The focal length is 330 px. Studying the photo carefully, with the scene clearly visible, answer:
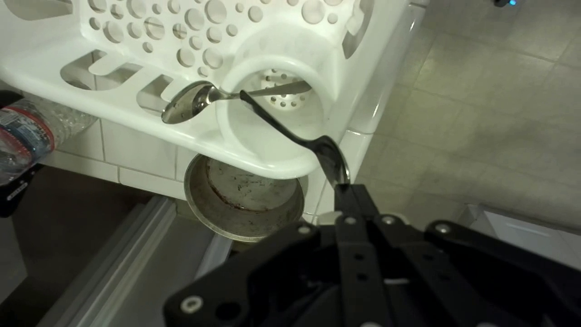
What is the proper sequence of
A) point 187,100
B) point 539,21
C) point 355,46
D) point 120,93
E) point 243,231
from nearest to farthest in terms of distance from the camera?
point 187,100
point 355,46
point 120,93
point 243,231
point 539,21

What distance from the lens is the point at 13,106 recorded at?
1.201ft

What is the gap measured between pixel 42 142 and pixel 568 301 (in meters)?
0.449

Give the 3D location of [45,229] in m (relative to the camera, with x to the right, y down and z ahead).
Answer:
(-1.518, 0.386, 2.040)

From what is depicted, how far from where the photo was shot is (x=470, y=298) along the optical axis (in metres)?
0.079

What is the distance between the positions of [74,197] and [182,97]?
1.967 meters

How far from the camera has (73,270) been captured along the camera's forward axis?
7.269 ft

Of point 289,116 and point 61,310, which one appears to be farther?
point 61,310

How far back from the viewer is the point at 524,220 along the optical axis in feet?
5.171

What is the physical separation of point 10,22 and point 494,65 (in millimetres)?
1413

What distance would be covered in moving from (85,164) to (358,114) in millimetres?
419

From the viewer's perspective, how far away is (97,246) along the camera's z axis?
2.064m

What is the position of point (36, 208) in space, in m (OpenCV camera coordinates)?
(-1.503, 0.247, 1.956)

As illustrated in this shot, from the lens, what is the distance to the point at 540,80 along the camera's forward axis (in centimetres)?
126.4

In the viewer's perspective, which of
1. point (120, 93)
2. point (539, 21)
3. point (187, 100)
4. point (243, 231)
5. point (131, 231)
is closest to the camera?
point (187, 100)

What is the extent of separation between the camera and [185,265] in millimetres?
1587

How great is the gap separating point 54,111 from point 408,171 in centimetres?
142.5

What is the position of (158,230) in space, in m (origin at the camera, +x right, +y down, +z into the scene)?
(-0.663, 0.317, 1.637)

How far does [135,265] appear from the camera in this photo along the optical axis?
1.486 meters

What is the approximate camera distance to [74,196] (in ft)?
6.144

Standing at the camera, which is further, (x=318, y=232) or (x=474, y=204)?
(x=474, y=204)

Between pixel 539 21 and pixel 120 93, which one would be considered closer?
pixel 120 93

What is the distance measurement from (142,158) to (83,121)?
94 mm
